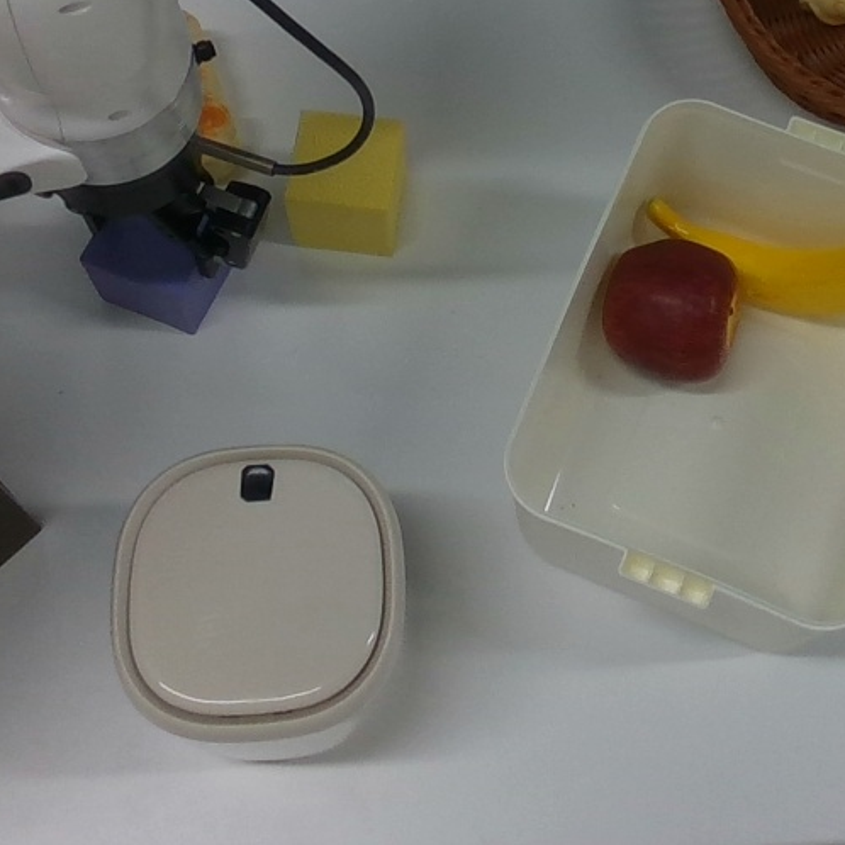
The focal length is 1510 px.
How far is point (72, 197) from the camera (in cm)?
72.2
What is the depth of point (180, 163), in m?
0.716
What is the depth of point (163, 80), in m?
0.634
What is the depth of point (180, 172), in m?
0.720
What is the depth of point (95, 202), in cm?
71.6
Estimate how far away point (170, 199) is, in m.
0.733
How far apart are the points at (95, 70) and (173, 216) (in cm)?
19.9
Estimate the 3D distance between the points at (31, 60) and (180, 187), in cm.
16.8
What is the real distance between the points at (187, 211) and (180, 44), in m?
0.142
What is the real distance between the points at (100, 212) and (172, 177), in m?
0.041
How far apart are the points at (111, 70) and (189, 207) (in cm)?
17.7
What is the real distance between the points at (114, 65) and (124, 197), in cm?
13.4
